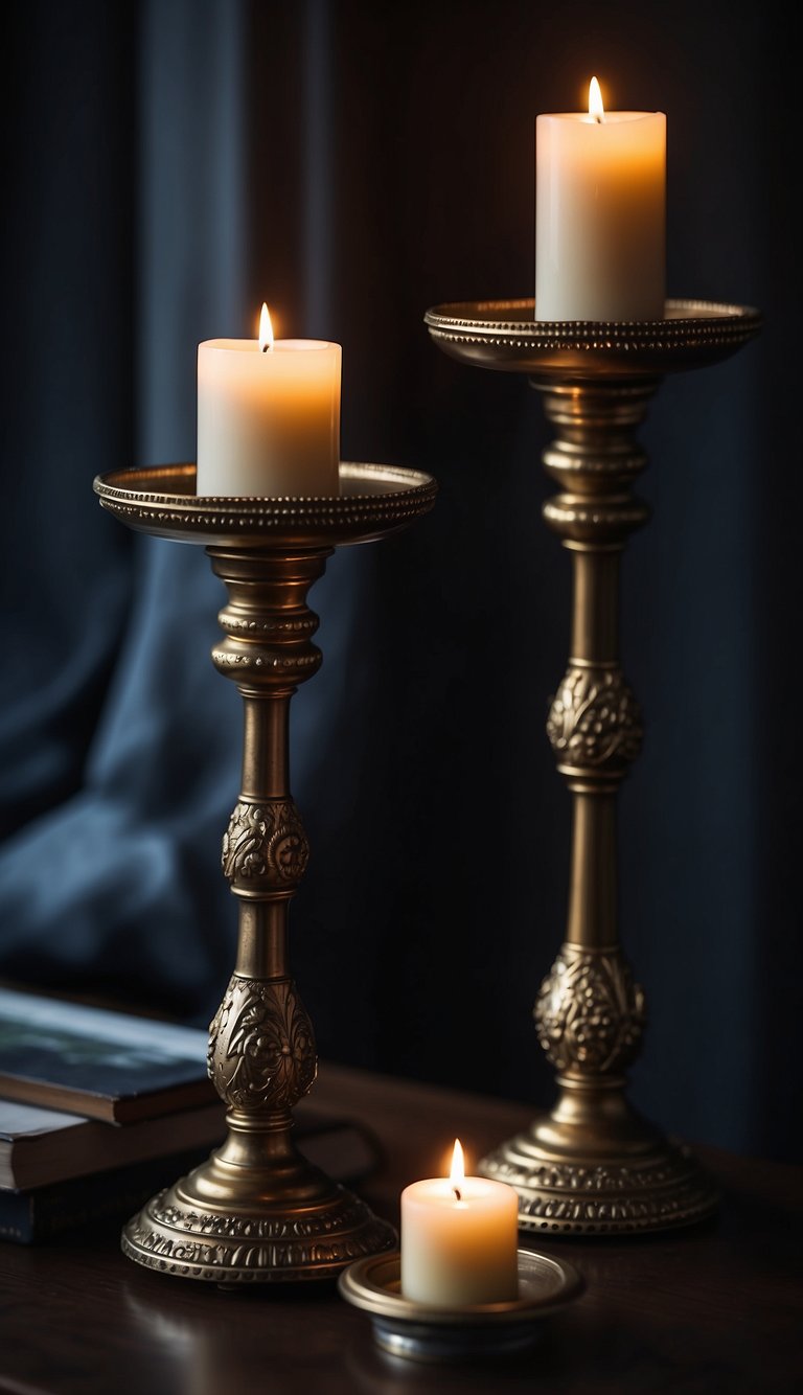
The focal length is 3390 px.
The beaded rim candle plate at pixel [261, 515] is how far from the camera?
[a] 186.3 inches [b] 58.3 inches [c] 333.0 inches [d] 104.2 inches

[b] 58.3 inches

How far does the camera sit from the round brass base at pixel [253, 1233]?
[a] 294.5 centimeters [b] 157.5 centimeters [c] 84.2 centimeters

[b] 157.5 centimeters

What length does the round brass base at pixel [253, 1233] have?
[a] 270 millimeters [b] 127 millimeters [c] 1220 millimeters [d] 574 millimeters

[b] 127 millimeters

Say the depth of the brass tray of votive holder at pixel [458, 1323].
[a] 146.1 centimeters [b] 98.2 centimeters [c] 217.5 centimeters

[a] 146.1 centimeters

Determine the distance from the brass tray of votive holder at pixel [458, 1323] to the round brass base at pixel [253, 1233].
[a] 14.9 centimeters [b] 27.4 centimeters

[a] 14.9 centimeters

